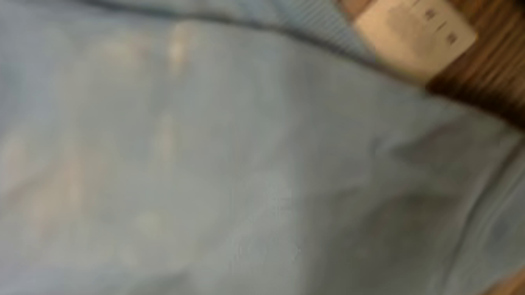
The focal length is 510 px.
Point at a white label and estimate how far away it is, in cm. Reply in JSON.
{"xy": [413, 27], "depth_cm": 13.6}
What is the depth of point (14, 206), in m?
0.175
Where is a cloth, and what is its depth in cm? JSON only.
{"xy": [136, 161], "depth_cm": 16.1}
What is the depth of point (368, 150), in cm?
14.9
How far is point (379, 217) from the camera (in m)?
0.156
